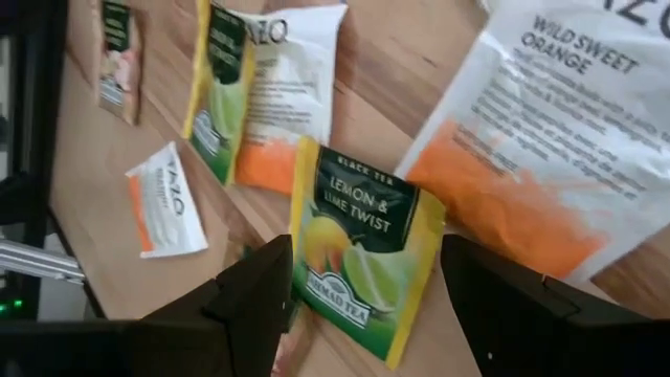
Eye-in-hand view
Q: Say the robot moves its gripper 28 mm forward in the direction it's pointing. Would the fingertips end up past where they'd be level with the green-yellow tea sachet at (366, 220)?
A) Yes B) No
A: A)
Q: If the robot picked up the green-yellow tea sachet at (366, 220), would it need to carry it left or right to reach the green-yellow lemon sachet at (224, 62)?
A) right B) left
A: B)
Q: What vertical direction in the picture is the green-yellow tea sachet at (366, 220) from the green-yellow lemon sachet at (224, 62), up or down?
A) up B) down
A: B)
